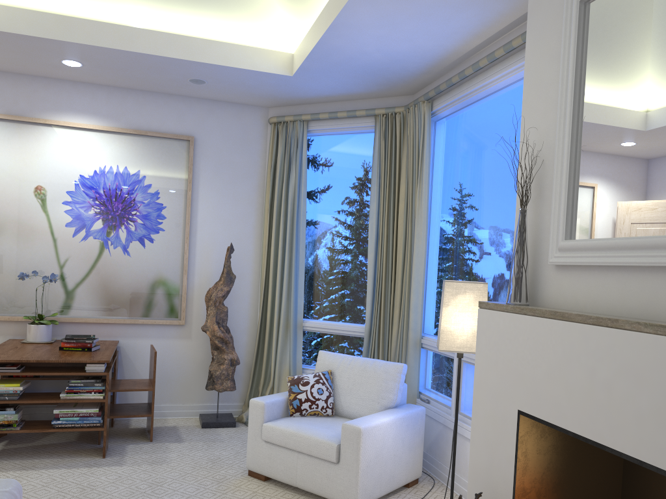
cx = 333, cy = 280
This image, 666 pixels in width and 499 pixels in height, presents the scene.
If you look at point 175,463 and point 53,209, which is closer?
point 175,463

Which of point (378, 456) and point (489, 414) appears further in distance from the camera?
point (378, 456)

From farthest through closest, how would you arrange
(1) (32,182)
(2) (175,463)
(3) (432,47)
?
(1) (32,182) > (2) (175,463) > (3) (432,47)

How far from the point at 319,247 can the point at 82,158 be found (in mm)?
1867

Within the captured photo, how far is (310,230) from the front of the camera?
4549 millimetres

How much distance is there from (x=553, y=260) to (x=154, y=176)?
3.32 meters

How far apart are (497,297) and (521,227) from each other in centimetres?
112

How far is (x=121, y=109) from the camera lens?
14.2 feet

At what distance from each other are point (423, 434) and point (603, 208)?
198 centimetres

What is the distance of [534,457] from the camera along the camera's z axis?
6.53ft

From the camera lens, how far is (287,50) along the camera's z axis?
3.96 metres

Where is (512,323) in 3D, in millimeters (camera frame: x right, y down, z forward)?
(630, 153, 2026)

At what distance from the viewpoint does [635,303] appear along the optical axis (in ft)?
5.37

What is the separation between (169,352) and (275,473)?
168 centimetres

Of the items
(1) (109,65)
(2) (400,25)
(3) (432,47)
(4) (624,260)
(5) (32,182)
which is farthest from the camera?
(5) (32,182)

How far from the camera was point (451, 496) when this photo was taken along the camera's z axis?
8.74 feet

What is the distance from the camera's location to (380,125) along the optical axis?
4.15 m

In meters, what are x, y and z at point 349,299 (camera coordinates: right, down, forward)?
(0.13, 0.15, 4.39)

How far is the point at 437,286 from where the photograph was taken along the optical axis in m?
3.78

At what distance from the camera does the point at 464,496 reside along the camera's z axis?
318 centimetres

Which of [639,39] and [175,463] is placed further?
[175,463]

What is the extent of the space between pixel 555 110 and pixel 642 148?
1.50 feet

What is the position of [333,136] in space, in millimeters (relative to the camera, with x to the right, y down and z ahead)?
(8, -1119, 4464)
